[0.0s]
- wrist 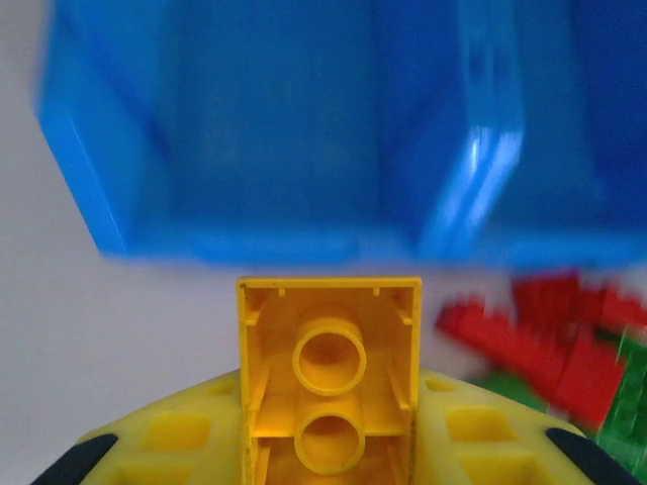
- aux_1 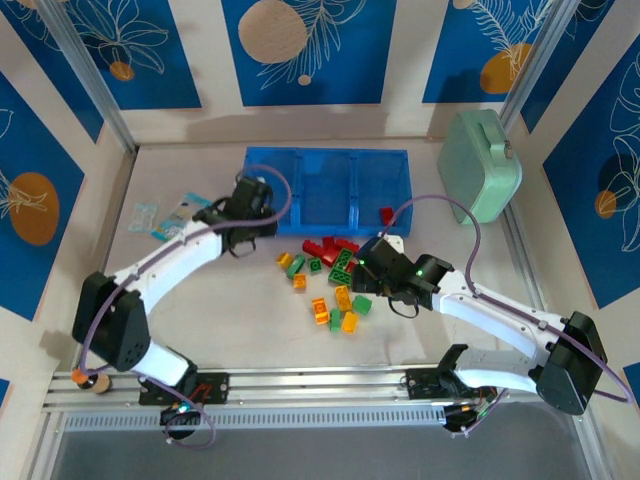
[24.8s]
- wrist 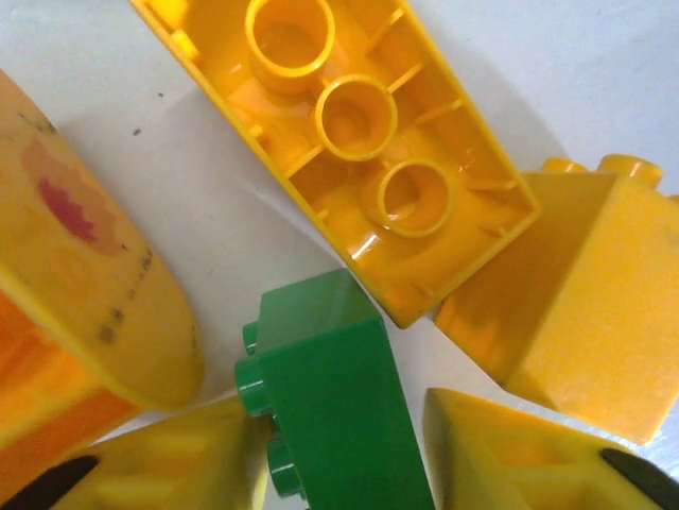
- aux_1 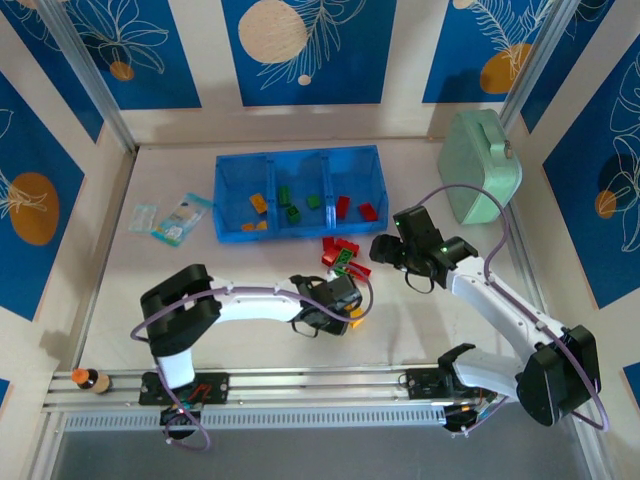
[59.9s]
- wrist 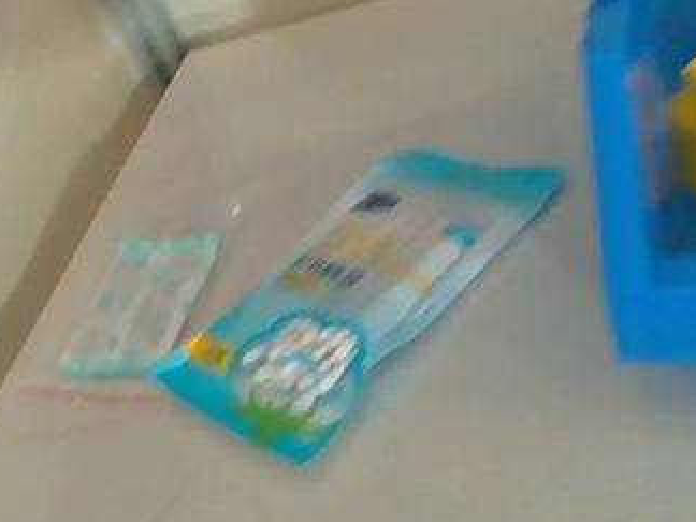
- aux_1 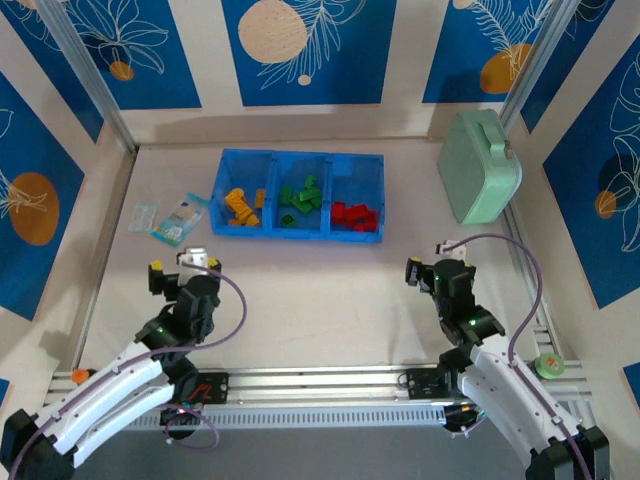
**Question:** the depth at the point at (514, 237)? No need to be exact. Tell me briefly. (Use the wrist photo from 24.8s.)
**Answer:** About 3 inches from the camera.

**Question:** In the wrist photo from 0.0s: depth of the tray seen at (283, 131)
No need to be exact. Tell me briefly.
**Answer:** Somewhere near 10 inches.

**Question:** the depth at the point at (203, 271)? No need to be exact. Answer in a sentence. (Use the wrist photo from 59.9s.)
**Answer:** It's 16 inches away.

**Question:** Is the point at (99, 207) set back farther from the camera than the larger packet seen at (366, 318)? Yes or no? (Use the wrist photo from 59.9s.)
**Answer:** yes

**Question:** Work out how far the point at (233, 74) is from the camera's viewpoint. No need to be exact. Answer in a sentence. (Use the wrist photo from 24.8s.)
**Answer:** It's about 3 inches away.

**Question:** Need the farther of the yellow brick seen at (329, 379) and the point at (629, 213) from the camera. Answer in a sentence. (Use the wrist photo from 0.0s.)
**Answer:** My answer is the point at (629, 213).

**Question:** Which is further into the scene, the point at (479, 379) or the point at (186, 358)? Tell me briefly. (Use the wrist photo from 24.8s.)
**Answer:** The point at (479, 379).

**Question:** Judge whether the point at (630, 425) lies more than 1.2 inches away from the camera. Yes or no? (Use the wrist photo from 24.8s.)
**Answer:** yes

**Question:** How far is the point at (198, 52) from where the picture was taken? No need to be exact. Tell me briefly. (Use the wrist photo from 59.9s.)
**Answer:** Roughly 25 inches from the viewpoint.

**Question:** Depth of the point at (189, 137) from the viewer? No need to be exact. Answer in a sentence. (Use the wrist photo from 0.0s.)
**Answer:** It's about 9 inches away.

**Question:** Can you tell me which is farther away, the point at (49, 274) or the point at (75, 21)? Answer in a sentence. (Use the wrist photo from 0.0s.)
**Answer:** The farther one is the point at (49, 274).

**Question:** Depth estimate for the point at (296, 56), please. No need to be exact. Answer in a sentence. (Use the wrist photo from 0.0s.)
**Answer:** Its depth is about 10 inches.

